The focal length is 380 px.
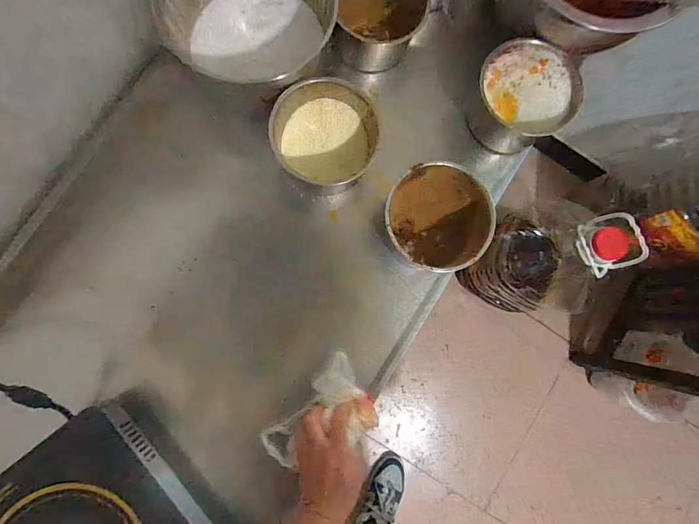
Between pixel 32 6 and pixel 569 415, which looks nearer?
pixel 32 6

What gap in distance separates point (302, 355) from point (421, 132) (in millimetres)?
438

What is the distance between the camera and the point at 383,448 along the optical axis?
1.207 metres

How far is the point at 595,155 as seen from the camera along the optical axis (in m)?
1.190

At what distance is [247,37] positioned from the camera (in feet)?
1.937

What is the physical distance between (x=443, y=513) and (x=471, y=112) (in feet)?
3.943

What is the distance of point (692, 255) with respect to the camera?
91.3 centimetres

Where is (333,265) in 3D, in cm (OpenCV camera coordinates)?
(-2.6, 0.6, 62.1)

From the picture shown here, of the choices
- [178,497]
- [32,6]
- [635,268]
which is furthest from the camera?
[635,268]

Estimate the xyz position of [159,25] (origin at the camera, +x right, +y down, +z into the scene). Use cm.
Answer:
(-25.6, -31.9, 50.9)

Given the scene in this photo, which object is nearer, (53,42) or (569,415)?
(53,42)

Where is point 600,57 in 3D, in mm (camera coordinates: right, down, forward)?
(744, -606, 1120)

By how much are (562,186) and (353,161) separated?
3.388 feet

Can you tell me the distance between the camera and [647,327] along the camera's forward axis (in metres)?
1.164

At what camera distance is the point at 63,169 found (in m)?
0.531

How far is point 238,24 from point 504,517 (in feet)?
4.866

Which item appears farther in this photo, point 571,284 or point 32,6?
point 571,284

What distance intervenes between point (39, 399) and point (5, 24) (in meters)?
0.421

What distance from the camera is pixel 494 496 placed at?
1.207 meters

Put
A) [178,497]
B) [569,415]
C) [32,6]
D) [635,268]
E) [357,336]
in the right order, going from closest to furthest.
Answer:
1. [32,6]
2. [178,497]
3. [357,336]
4. [635,268]
5. [569,415]

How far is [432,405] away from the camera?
1221mm

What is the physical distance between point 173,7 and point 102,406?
546 mm

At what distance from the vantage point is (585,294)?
4.055 feet
